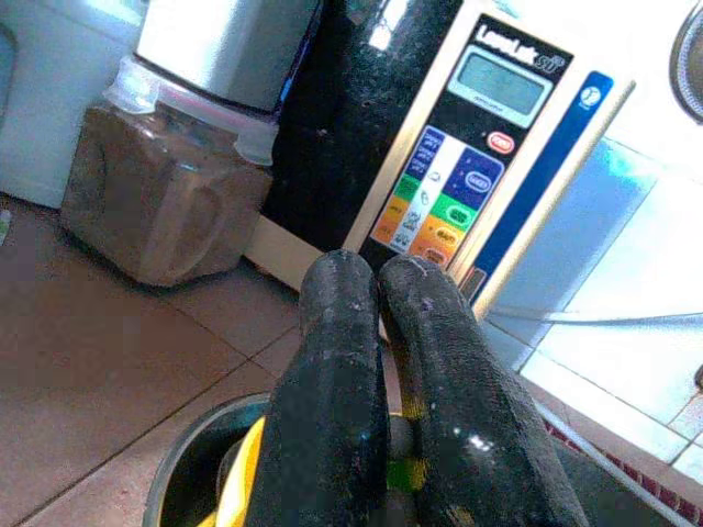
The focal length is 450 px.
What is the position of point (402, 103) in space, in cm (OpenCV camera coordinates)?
(3.5, -11.9, 33.4)

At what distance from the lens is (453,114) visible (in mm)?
326

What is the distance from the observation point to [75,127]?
0.319 metres

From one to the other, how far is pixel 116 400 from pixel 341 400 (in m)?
0.215

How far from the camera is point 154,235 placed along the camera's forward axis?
295mm

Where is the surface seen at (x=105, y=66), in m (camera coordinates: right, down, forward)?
(-0.174, -0.136, 0.307)

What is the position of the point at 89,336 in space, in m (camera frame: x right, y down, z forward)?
(-0.156, 0.044, 0.258)

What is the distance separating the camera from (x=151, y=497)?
0.536ft

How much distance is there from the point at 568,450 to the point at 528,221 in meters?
0.249

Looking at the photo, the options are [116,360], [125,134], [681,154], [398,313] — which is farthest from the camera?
[681,154]

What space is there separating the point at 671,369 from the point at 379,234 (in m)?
0.369

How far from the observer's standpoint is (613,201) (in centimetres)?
46.6

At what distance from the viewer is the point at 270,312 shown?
0.371m

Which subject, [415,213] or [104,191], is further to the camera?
[415,213]

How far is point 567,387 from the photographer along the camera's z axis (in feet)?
1.660

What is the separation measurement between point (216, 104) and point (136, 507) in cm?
23.0

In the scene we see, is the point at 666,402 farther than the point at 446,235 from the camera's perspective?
Yes

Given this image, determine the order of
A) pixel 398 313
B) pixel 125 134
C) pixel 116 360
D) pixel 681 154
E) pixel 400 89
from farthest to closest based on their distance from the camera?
pixel 681 154 → pixel 400 89 → pixel 125 134 → pixel 116 360 → pixel 398 313

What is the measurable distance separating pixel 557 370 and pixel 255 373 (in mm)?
366

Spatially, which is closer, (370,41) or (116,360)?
(116,360)

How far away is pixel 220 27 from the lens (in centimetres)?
28.3

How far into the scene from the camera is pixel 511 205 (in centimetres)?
33.1

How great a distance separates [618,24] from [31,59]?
51.0cm
